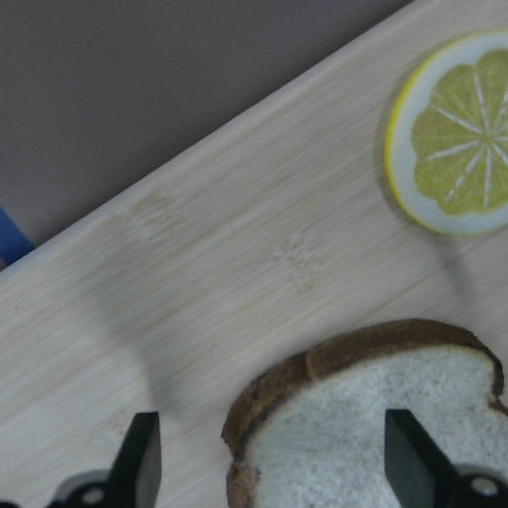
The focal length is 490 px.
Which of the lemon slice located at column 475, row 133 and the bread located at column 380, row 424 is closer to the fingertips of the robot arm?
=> bread
